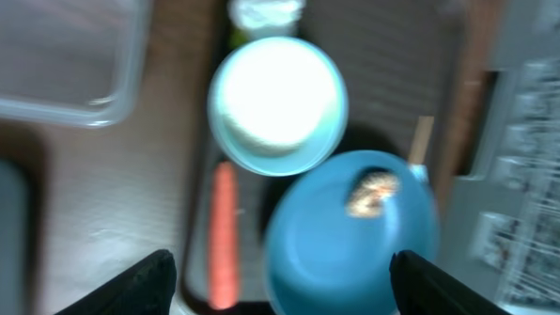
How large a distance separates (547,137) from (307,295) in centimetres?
31.5

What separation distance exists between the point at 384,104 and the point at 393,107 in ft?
0.042

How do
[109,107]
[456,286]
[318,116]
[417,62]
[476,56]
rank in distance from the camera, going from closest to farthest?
1. [456,286]
2. [109,107]
3. [318,116]
4. [417,62]
5. [476,56]

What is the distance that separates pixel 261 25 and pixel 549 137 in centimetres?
32.7

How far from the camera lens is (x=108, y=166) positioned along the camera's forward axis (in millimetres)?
271

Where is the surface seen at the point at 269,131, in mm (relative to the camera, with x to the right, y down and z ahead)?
(-11, -26, 303)

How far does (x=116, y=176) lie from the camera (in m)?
0.274

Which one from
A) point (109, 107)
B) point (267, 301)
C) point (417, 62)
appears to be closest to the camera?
point (109, 107)

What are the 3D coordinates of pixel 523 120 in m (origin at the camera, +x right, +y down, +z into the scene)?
(0.289, -0.043, 0.352)

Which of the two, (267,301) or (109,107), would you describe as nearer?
(109,107)

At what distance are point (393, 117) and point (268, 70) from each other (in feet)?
0.549

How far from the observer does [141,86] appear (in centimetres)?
27.3

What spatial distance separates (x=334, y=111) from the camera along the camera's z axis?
0.945 feet

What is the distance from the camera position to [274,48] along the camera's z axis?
0.272 meters

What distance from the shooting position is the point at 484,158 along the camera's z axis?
1.232 feet

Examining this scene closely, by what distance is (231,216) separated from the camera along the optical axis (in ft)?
0.951

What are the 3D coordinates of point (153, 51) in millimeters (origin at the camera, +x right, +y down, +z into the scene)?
(-113, -95, 273)

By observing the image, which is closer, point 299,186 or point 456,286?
point 456,286

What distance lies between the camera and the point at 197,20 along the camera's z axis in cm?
28.3

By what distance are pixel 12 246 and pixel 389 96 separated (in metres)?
0.390

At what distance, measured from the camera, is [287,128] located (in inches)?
12.07

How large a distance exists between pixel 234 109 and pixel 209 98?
0.027 m

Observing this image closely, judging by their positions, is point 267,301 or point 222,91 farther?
point 267,301
